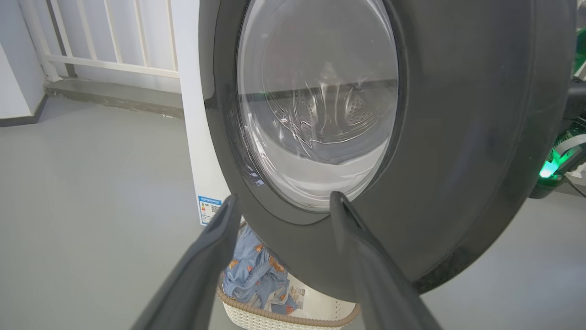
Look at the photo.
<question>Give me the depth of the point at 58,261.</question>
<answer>That's 51.9 cm.</answer>
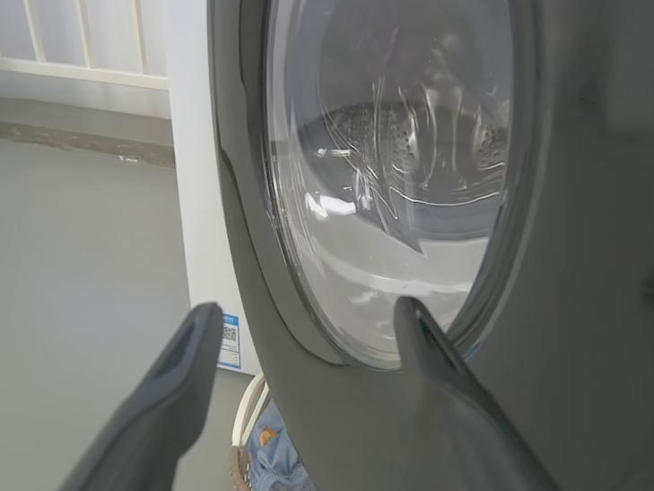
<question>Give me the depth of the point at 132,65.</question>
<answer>That's 132.6 cm.</answer>
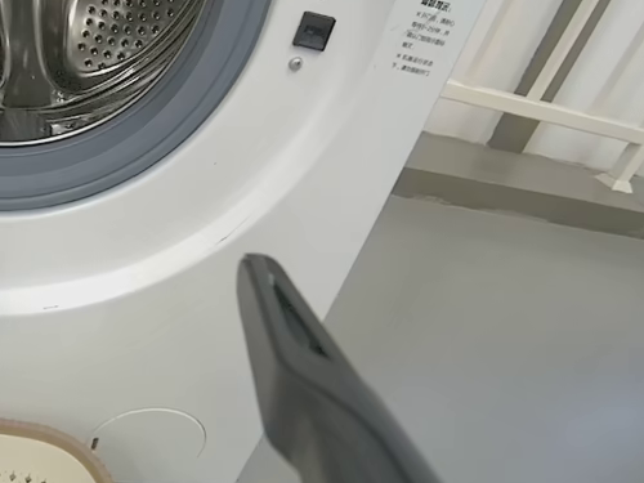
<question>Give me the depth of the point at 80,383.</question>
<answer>That's 48.3 cm.</answer>
